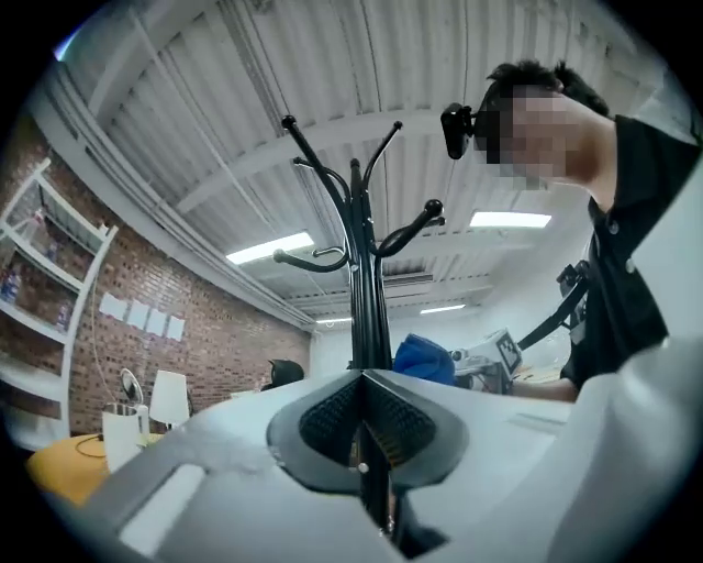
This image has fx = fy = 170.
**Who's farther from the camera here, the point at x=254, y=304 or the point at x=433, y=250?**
The point at x=254, y=304

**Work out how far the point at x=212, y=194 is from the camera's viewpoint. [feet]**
4.3ft

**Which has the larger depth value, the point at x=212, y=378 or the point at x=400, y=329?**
The point at x=400, y=329

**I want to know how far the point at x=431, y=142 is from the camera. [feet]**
4.0ft

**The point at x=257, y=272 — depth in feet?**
9.0ft

